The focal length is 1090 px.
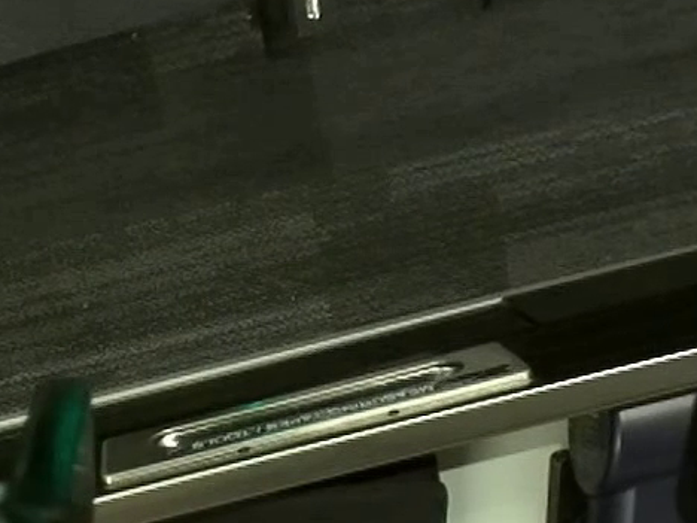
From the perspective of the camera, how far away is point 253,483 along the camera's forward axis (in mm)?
520

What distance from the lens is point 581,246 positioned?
152.3cm

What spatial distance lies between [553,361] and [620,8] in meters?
0.971

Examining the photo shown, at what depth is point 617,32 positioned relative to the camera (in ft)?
4.829

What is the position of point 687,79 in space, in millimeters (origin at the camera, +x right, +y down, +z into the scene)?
(425, -228, 1504)

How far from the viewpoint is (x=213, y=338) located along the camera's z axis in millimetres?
1457

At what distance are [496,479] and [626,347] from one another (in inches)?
3.82

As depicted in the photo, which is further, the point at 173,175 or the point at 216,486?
the point at 173,175

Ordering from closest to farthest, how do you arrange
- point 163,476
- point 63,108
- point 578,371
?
point 163,476 → point 578,371 → point 63,108

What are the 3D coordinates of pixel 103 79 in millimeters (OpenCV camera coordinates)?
(-306, -226, 1360)

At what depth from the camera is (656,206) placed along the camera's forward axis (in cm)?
153.2

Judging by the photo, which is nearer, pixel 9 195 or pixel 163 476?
pixel 163 476

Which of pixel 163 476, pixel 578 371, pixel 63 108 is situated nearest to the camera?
pixel 163 476

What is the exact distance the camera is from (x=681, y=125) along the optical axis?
1.516m

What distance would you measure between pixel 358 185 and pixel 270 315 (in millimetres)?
205

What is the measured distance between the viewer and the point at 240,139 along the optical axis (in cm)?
140.7

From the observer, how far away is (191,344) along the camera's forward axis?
57.23 inches

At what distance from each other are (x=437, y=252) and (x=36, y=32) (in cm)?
96.6

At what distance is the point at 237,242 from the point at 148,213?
122 millimetres

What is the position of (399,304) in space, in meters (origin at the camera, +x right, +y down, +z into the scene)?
(0.066, 0.059, 1.492)

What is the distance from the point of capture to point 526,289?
1.523 m

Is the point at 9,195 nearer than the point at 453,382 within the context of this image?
No

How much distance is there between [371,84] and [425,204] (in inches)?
6.77
